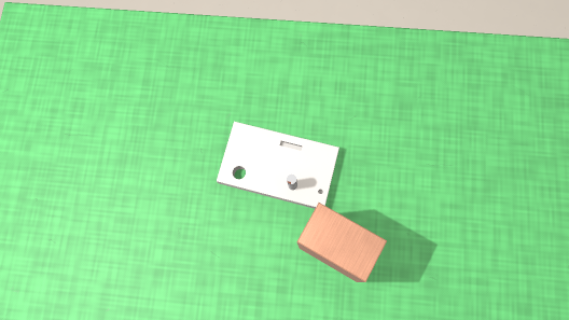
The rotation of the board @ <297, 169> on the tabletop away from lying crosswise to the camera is 15 deg.
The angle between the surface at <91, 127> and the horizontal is 0 deg.
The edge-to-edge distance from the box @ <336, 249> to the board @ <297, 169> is 0.5 cm.
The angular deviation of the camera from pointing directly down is 12 deg.
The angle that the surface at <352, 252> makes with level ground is 0 deg.
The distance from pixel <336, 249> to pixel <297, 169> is 12.0 cm.
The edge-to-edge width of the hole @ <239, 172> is 1.3 cm.
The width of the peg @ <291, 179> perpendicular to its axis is 0.9 cm.
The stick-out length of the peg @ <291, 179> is 3.6 cm.
